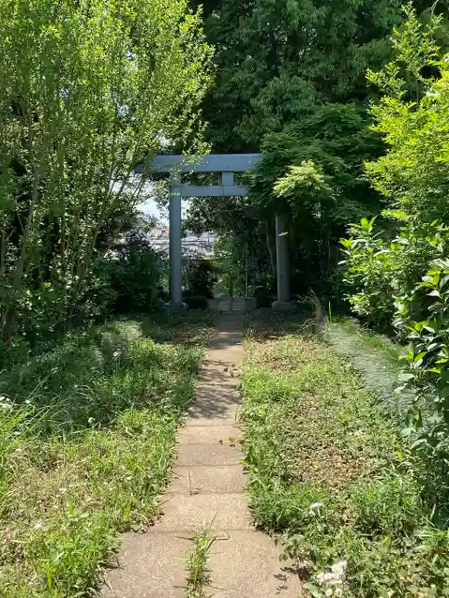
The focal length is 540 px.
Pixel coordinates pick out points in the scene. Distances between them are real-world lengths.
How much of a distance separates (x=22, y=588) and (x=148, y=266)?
843 centimetres

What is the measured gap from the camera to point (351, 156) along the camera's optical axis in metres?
8.81

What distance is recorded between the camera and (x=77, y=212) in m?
6.76

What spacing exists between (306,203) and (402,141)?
11.6ft

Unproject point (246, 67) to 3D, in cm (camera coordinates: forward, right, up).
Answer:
(1159, 47, 500)

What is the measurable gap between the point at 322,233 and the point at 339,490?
6914mm

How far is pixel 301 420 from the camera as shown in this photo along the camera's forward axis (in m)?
4.06

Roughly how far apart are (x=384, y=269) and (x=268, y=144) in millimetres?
5511

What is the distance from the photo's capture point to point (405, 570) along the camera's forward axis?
7.59 ft

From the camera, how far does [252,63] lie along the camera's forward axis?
11.6 m

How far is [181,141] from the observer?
29.0ft

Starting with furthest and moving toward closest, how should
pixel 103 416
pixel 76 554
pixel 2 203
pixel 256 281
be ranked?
pixel 256 281 → pixel 2 203 → pixel 103 416 → pixel 76 554

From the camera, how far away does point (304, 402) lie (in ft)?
14.6

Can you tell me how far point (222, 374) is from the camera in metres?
5.99

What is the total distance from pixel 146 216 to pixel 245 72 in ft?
14.0

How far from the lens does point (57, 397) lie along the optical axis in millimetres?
4236

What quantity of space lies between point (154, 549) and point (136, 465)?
720 mm

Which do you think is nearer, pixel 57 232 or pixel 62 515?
pixel 62 515

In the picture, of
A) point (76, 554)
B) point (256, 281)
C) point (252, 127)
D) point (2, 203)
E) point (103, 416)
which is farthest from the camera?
point (256, 281)

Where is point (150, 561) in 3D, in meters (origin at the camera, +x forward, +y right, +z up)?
(2.49, -0.34, -1.20)

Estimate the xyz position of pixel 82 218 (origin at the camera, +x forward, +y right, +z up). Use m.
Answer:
(7.29, -1.91, 1.08)

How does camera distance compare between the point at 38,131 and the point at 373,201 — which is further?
the point at 373,201

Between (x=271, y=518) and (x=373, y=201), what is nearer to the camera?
(x=271, y=518)
